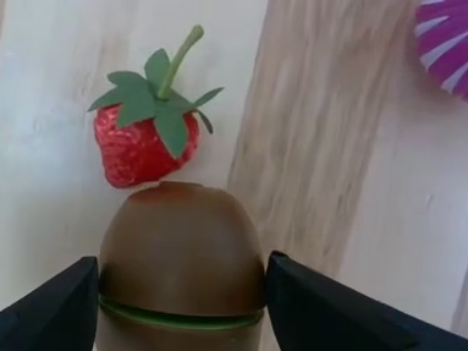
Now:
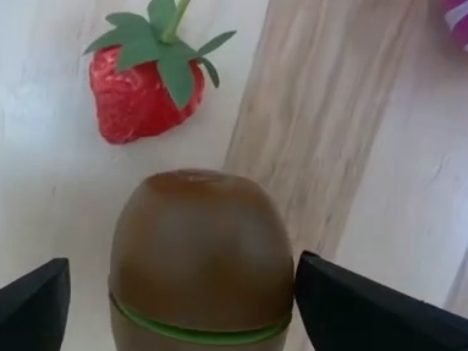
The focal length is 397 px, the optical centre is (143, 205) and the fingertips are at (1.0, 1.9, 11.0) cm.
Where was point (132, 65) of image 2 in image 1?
[131, 122]
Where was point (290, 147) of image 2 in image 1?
[285, 182]
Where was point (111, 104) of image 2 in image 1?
[114, 155]
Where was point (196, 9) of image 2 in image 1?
[189, 65]
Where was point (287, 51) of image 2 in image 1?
[276, 97]
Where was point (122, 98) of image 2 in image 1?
[124, 150]
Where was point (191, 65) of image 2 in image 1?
[185, 118]
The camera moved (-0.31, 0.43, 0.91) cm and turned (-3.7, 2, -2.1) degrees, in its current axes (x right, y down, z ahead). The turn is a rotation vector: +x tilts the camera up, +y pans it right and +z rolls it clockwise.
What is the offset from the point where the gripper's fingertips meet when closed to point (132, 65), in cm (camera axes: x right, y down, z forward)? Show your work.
In image 1: (131, 122)
Lens distortion: small
Without the rotation = (131, 122) rotated by (3.7, -2, 2.1) degrees = (120, 94)
Disparity in y = 94 - 65 = 29 px
Pixels from centre = 94 - 205 = -111 px
Depth = (focal length · move down - pixels from centre · move ahead) / disparity = (397 · 0.43 - (-111) · 0.91) / 29 = (170.71 - (-101.01)) / 29 = 271.72 / 29 = 9.4 cm
Right of the camera = (x - centre x) · depth / focal length = (132 - 143) · 9.4 / 397 = -0.3 cm
Down from the camera = (y - centre y) · depth / focal length = (65 - 205) · 9.4 / 397 = -3.3 cm
Offset = (right, down, depth) - fingertips = (-0.3, -3.3, 9.4) - (1.0, 1.9, 11.0) = (-1.3, -5.2, -1.6) cm
Is that point where the fingertips would close? no
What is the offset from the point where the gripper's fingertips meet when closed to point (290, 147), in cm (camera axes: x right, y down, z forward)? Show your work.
In image 1: (285, 182)
Lens distortion: small
Without the rotation = (285, 182) rotated by (3.7, -2, 2.1) degrees = (271, 162)
Disparity in x = 271 - 290 = -19 px
Pixels from centre = 271 - 143 = 128 px
Depth = (focal length · move right - pixels from centre · move ahead) / disparity = (397 · (-0.31) - 128 · 0.91) / (-19) = (-123.07 - 116.48) / (-19) = -239.55 / (-19) = 12.6 cm
Right of the camera = (x - centre x) · depth / focal length = (290 - 143) · 12.6 / 397 = 4.7 cm
Down from the camera = (y - centre y) · depth / focal length = (147 - 205) · 12.6 / 397 = -1.8 cm
Offset = (right, down, depth) - fingertips = (4.7, -1.8, 12.6) - (1.0, 1.9, 11.0) = (3.7, -3.7, 1.6) cm
Is that point where the fingertips would close? no
